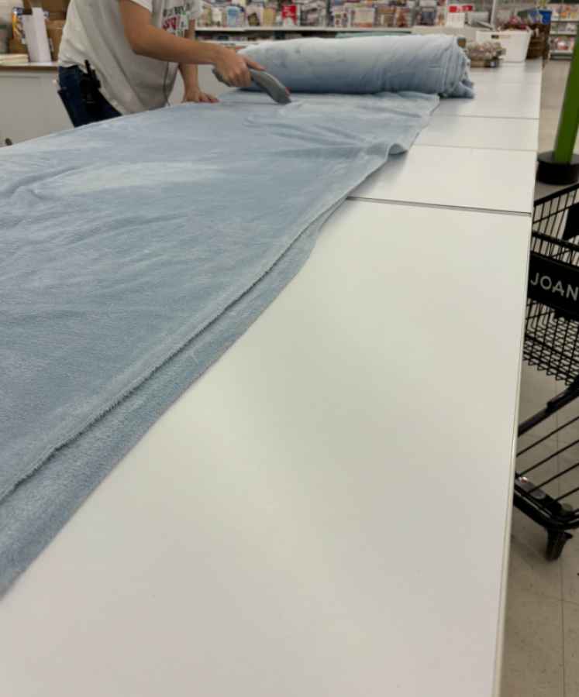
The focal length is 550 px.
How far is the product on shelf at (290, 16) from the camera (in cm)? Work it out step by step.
Edge pixels: (290, 4), (290, 26)
Physical size ≈ 20.4 cm
Size in pixels = 26 − 4 = 22 px
Distance = focal length × physical size ÷ size in pixels = 550 × 20.4 ÷ 22 = 510.0 cm
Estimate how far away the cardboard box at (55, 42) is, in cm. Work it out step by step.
Edge pixels: (55, 20), (55, 61)
Physical size ≈ 24.8 cm
Size in pixels = 61 − 20 = 41 px
Distance = focal length × physical size ÷ size in pixels = 550 × 24.8 ÷ 41 = 332.7 cm
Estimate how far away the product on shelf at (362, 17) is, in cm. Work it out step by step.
Edge pixels: (352, 16), (375, 16)
Physical size ≈ 19.3 cm
Size in pixels = 375 − 352 = 23 px
Distance = focal length × physical size ÷ size in pixels = 550 × 19.3 ÷ 23 = 461.5 cm
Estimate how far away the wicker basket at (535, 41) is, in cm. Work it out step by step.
Edge pixels: (503, 28), (549, 28)
Physical size ≈ 26.4 cm
Size in pixels = 549 − 503 = 46 px
Distance = focal length × physical size ÷ size in pixels = 550 × 26.4 ÷ 46 = 315.7 cm
